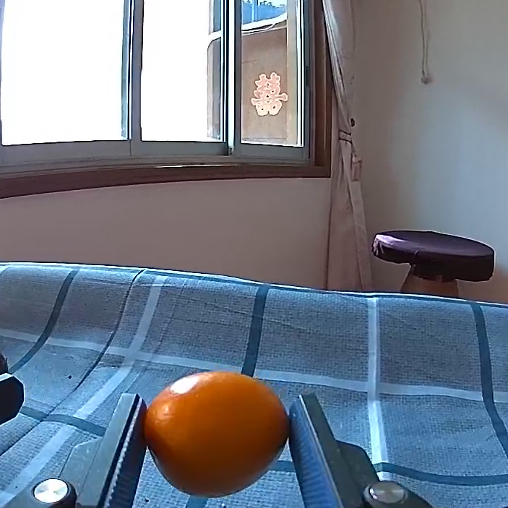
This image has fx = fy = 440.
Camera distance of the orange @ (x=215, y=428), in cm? Roughly 10.5 centimetres from the viewpoint.
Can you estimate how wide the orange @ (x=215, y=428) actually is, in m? Best guess: 0.036 metres.
